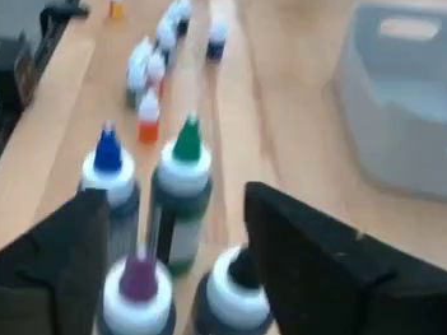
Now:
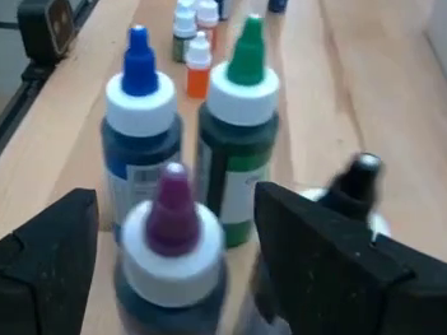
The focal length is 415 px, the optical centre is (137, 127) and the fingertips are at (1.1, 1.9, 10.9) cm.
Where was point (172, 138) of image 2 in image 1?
[132, 203]
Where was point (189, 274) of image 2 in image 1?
[148, 321]
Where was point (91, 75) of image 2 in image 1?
[54, 121]
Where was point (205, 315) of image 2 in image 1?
out of view
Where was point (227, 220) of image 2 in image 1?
[173, 259]
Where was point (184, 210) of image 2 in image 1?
[146, 278]
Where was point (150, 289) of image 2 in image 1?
[122, 332]
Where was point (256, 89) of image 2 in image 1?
[194, 169]
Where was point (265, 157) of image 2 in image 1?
[202, 213]
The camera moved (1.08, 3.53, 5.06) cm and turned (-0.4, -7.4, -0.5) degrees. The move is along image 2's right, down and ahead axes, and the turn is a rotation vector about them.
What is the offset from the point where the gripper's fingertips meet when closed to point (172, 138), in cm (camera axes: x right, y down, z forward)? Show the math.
Match in image 1: (132, 203)
Lens distortion: small
Without the rotation = (132, 203) rotated by (0.4, 7.4, 0.5) degrees = (185, 201)
Shift in y = 201 - 138 = 63 px
Pixels from centre = 201 - 127 = 74 px
Depth = (focal length * move down - pixels from centre * move ahead) / shift = (415 * 3.53 - 74 * 5.06) / 63 = (1464.95 - 374.44) / 63 = 1090.51 / 63 = 17.3 cm
Right of the camera = (x - centre x) * depth / focal length = (172 - 137) * 17.3 / 415 = 1.5 cm
Down from the camera = (y - centre y) * depth / focal length = (138 - 127) * 17.3 / 415 = 0.5 cm
Offset = (right, down, depth) - fingertips = (1.5, 0.5, 17.3) - (1.1, 1.9, 10.9) = (0.4, -1.4, 6.4) cm
Between the fingers? no
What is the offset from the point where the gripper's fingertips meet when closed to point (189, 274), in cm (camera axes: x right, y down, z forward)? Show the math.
Match in image 1: (148, 321)
Lens distortion: small
Without the rotation = (148, 321) rotated by (0.4, 7.4, 0.5) degrees = (200, 320)
Shift in y = 320 - 274 = 46 px
Pixels from centre = 320 - 127 = 193 px
Depth = (focal length * move down - pixels from centre * move ahead) / shift = (415 * 3.53 - 193 * 5.06) / 46 = (1464.95 - 976.58) / 46 = 488.37 / 46 = 10.6 cm
Right of the camera = (x - centre x) * depth / focal length = (189 - 137) * 10.6 / 415 = 1.3 cm
Down from the camera = (y - centre y) * depth / focal length = (274 - 127) * 10.6 / 415 = 3.8 cm
Offset = (right, down, depth) - fingertips = (1.3, 3.8, 10.6) - (1.1, 1.9, 10.9) = (0.2, 1.9, -0.3) cm
Between the fingers? maybe
